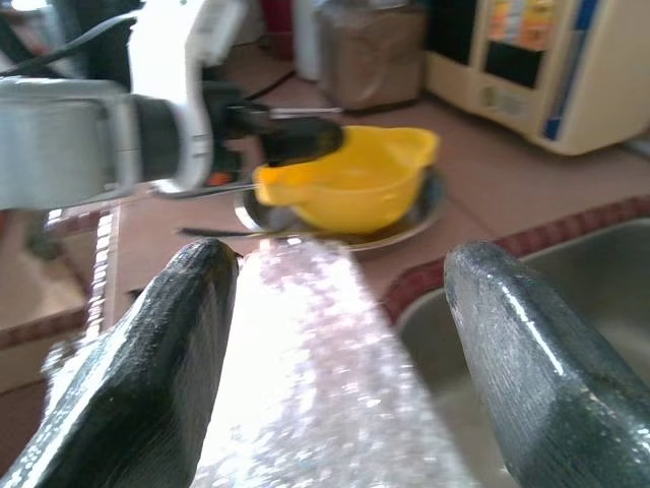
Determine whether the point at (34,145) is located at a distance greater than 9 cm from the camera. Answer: Yes.
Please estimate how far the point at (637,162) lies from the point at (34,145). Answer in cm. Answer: 46.6 cm.
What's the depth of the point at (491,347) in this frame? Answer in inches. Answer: 3.0 in.
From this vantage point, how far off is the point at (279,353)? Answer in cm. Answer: 19.5 cm.
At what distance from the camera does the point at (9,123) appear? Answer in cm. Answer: 17.2 cm.
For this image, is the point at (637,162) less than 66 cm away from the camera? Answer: Yes.
